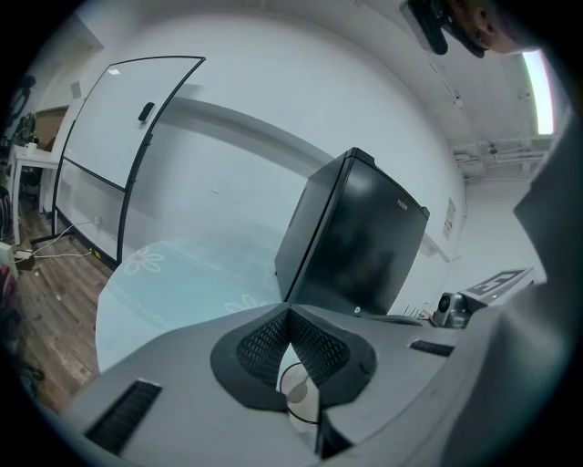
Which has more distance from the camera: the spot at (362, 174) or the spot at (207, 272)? the spot at (207, 272)
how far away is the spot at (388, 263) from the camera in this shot 35.5 centimetres
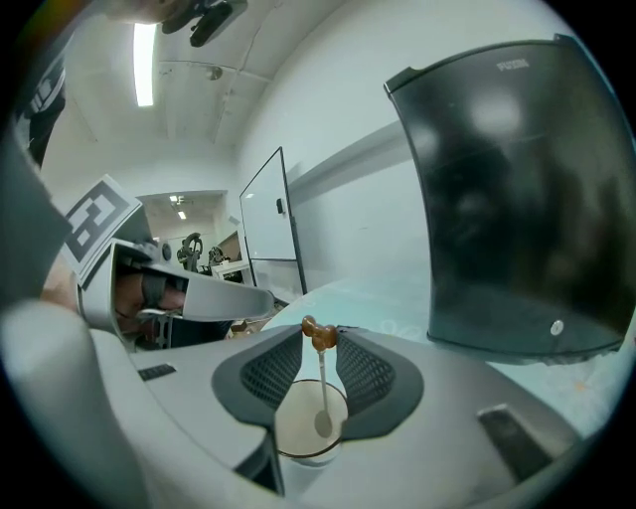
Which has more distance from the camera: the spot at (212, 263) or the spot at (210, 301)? the spot at (212, 263)
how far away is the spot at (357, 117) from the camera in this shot 65.0 centimetres
